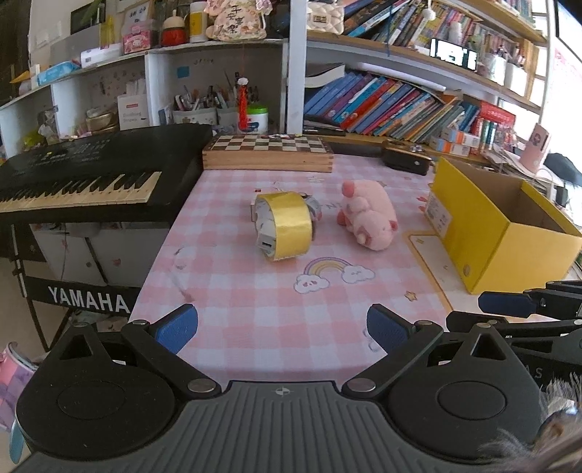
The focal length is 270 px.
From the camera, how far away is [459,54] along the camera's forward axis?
1.737 feet

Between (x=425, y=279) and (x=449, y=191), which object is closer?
(x=425, y=279)

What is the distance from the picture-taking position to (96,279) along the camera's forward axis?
1038mm

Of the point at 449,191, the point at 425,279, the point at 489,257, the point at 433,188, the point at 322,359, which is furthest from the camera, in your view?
the point at 433,188

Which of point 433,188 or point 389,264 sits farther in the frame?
point 433,188

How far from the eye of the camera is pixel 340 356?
24.1 cm

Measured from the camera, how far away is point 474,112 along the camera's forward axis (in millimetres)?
696

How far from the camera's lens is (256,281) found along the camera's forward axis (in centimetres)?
31.9

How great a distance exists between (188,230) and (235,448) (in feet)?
1.254

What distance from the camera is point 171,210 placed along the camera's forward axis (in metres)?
0.453

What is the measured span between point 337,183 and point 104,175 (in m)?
0.529

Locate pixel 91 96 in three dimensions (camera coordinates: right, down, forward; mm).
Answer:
(-775, -598, 793)

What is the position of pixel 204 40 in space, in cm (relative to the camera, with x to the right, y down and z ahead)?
(-20.0, -53.0, 55.2)

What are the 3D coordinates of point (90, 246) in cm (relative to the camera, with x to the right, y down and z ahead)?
(-79.6, 1.6, 93.8)

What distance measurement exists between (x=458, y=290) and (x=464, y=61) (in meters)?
0.716

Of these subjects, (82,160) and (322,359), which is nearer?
(322,359)

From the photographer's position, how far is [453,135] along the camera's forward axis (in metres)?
0.691

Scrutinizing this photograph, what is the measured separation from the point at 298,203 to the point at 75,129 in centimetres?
97.3

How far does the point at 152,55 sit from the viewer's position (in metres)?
0.585

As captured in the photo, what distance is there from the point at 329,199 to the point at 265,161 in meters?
0.176

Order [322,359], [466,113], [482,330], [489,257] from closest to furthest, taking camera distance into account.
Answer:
[482,330] < [322,359] < [489,257] < [466,113]

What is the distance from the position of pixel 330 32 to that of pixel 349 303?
64.3 centimetres

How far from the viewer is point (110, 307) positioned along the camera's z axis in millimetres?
773
